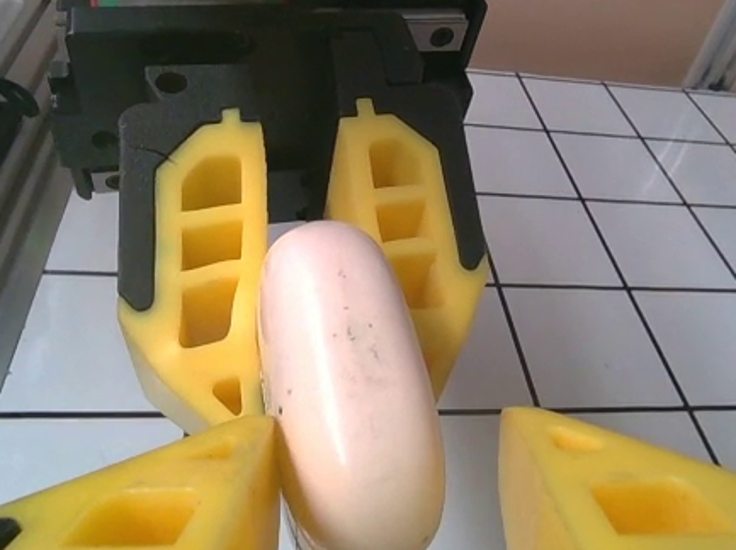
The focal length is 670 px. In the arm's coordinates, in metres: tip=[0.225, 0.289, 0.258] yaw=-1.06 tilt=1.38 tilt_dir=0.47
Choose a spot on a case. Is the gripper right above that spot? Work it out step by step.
Case: at (344, 364)
Spot straight below the gripper: (391, 446)
Offset right in the picture ~ -0.008 m
Offset up in the picture ~ 0.004 m
Picture right, in the arm's axes = (cos(yaw), sin(yaw)) = (cos(-1.06), sin(-1.06)) = (0.489, -0.872)
Picture up, in the arm's axes = (-sin(yaw), cos(yaw)) = (0.872, 0.489)
Move = offset right * picture right + offset up * picture up = -0.008 * (0.489, -0.872) + 0.004 * (0.872, 0.489) = (0.000, 0.009) m
New position = tip + move = (0.225, 0.289) + (0.000, 0.009) = (0.225, 0.298) m
Length of the move = sqrt(0.000**2 + 0.009**2) = 0.009 m
Lined up (within 0.02 m)? 0.009 < 0.02, so yes
